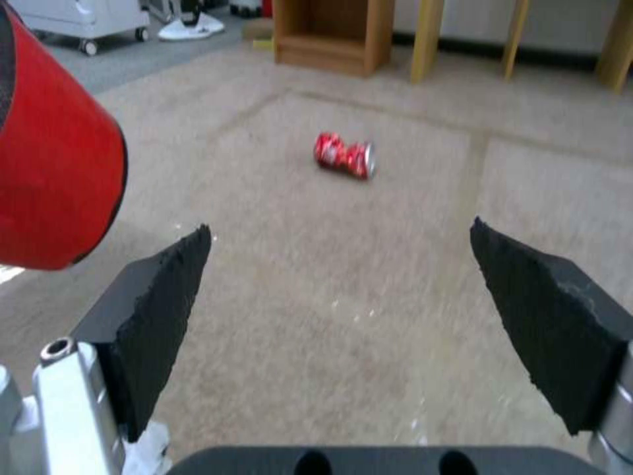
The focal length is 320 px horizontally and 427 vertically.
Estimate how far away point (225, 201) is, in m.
0.617
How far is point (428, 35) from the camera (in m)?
1.122
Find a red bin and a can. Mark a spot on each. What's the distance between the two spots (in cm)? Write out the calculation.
Red bin: pixel (53, 165), depth ≈ 30.7 cm
Can: pixel (344, 156), depth ≈ 66.5 cm
Gap across the image ≈ 32.0 cm
Depth gap = 66.5 - 30.7 = 35.8 cm
Straight-line distance = sqrt(gap across the image^2 + depth gap^2) = sqrt(32.0^2 + 35.8^2) = 48.0 cm
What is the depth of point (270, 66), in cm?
126.8
